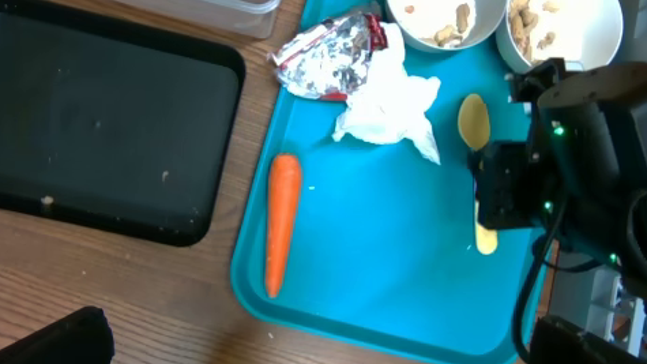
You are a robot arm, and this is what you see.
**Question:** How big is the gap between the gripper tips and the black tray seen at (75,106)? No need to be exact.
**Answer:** 41 centimeters.

